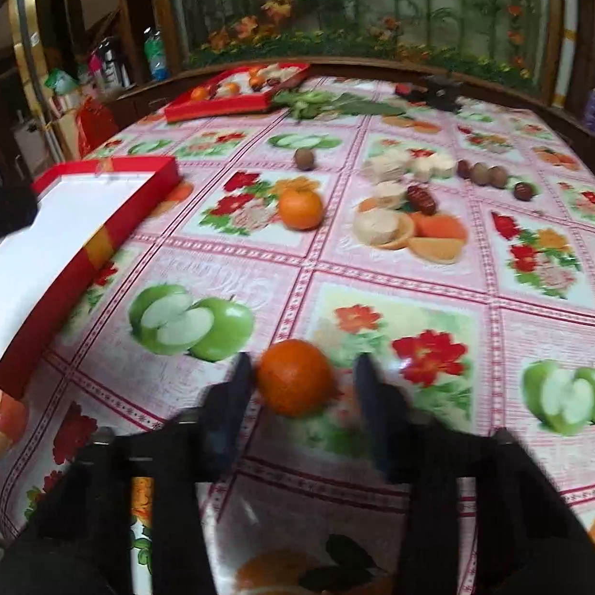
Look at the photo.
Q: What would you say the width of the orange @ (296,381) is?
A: The orange @ (296,381): about 30 mm.
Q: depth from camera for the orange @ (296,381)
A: Somewhere near 110 mm.
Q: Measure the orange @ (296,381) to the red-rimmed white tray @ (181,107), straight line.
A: Best guess: 488 mm.
